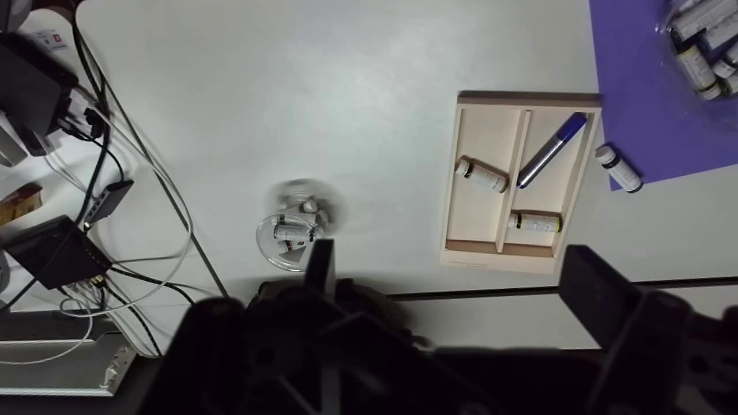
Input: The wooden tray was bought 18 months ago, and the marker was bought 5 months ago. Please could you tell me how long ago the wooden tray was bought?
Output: 18 months ago
Input: More than 40 centimeters between the camera and the white table located at column 288, row 87? Answer yes or no.
Output: Yes.
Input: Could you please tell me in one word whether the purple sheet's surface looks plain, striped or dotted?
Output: Plain
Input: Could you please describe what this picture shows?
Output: A white table is seen from above with small labelled vials in and around a divided wooden tray and clear containers, a marker, a purple sheet, and a tangle of cables on the left.
Input: Depth reading at the small white bottle located at column 536, row 222?
Output: 65.0 centimeters.
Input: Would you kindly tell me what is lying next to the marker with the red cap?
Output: The marker's cap is blue, not red.
